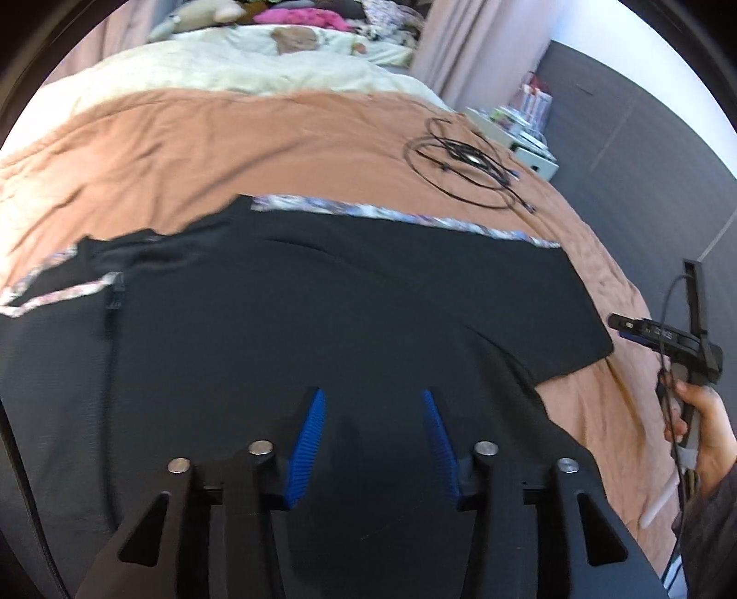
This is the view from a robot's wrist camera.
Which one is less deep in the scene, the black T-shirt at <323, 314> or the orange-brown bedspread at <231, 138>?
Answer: The black T-shirt.
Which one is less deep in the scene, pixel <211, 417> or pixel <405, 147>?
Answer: Pixel <211, 417>.
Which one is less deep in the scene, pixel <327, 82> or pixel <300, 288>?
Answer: Pixel <300, 288>.
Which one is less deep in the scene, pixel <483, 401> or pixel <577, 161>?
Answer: Pixel <483, 401>.
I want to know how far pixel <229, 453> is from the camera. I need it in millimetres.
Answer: Approx. 132 millimeters.
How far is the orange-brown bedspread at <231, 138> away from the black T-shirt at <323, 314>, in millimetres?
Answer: Approx. 308 millimeters.
